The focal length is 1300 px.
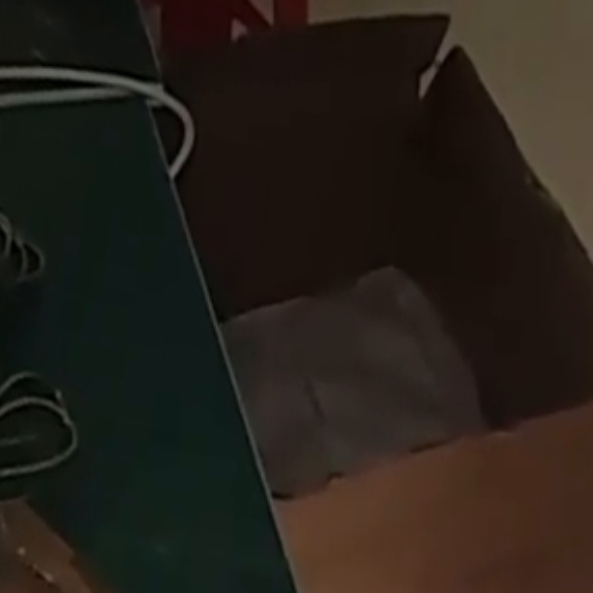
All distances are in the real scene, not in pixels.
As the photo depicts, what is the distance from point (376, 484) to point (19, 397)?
1.272 ft

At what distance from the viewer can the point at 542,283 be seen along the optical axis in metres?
1.083

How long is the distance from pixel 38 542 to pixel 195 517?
105 mm

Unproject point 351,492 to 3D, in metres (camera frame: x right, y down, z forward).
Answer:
(0.043, 0.153, 1.008)

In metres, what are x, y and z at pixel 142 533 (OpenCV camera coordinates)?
(-0.087, 0.134, 0.729)

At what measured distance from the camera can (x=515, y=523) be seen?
3.709 feet

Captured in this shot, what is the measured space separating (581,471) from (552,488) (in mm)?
31

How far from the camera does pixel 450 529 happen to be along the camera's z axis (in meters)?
1.091

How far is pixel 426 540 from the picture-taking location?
1.086m

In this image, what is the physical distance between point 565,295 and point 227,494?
437 mm

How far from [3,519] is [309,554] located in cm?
39.4

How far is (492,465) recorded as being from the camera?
105.7 centimetres

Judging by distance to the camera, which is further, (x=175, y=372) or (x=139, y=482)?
(x=175, y=372)

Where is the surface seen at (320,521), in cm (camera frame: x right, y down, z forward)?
(1.9, 17.7, 101.2)

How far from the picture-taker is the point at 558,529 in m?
1.173

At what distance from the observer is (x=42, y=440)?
2.209 ft

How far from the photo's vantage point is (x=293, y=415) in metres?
1.701

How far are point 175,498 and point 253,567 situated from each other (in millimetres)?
64

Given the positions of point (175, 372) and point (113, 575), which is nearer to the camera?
point (113, 575)

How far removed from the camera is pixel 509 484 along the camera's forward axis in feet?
3.560
